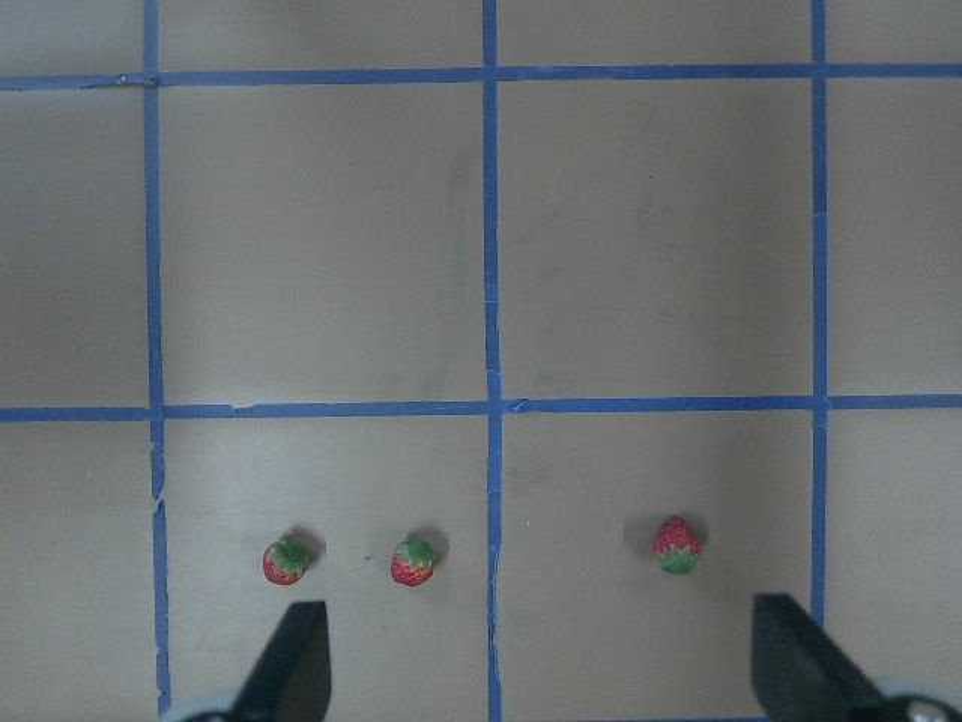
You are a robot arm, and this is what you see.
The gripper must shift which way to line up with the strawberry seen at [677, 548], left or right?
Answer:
I'm going with right.
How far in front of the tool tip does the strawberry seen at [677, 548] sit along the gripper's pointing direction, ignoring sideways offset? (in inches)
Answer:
Around 12.4 inches forward.
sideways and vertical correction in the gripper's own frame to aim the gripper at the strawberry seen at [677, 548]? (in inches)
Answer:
You'd move 4.7 inches right and 4.1 inches down.
